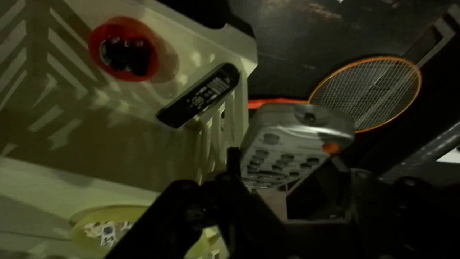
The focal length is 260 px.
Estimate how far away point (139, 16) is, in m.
0.459
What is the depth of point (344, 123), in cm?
11.5
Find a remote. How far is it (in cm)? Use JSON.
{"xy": [217, 83], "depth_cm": 53.8}
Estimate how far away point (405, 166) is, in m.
1.017
